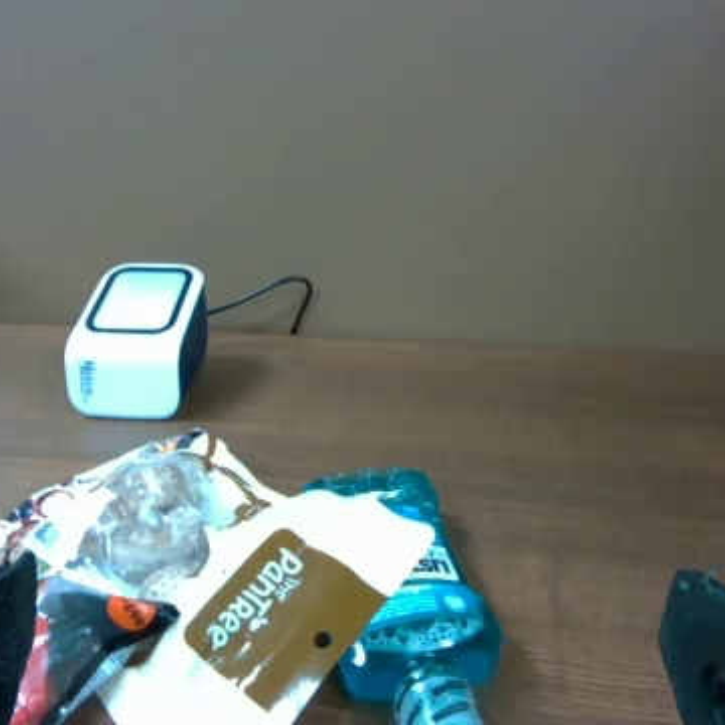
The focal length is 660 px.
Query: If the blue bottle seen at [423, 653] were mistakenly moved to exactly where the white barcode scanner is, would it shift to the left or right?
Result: left
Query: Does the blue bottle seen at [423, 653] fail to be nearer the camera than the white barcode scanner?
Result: no
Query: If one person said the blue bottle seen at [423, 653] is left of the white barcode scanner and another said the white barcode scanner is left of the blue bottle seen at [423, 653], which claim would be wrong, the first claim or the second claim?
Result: the first claim
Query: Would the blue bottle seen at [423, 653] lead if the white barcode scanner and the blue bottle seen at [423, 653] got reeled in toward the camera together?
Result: yes
